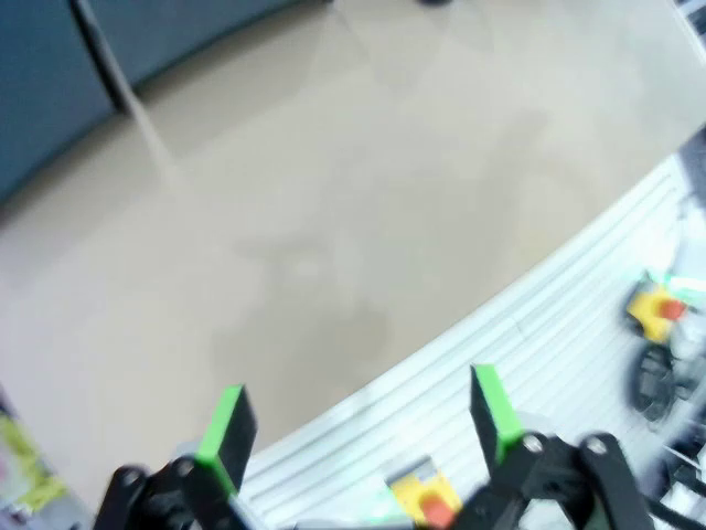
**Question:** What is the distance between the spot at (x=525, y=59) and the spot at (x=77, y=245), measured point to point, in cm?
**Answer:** around 53.0 cm

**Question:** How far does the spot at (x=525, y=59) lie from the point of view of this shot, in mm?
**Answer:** around 398 mm

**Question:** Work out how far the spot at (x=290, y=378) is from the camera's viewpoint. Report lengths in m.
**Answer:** around 0.368 m

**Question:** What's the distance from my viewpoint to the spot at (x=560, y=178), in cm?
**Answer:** around 41.1 cm

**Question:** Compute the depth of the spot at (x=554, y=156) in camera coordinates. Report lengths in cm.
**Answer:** around 40.8 cm

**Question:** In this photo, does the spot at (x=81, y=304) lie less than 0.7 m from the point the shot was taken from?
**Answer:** yes

